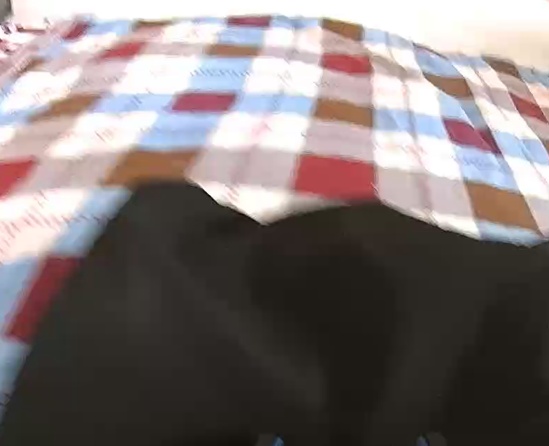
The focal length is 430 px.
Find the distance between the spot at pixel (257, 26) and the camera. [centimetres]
67 centimetres.
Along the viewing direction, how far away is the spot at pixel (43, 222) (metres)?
0.30 metres.
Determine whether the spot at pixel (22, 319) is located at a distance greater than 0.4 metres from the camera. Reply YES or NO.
NO.
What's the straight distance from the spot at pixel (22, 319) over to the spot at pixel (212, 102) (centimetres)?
32 centimetres.
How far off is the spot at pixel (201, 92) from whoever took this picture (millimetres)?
498 millimetres.
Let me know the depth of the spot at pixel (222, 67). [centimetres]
55 centimetres.
